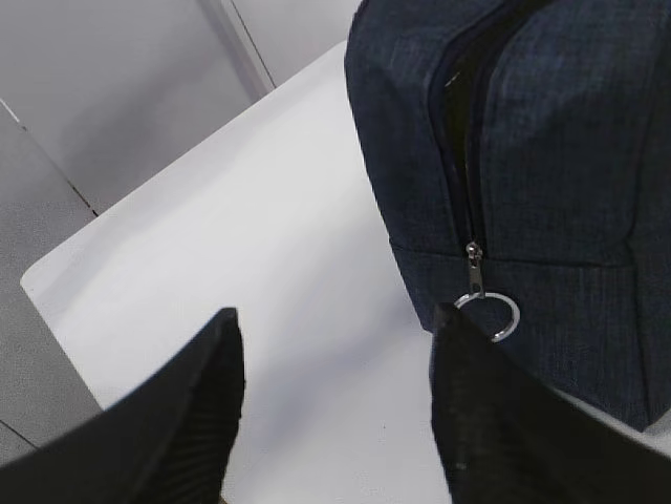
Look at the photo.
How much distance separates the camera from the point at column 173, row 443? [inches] 2.9 in
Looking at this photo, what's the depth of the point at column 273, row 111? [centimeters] 75.1 cm
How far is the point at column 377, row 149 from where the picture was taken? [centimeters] 20.7 cm
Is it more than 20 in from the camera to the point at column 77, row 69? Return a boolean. true
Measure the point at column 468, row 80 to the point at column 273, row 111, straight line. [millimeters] 603 mm
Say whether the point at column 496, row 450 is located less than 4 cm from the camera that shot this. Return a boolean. false
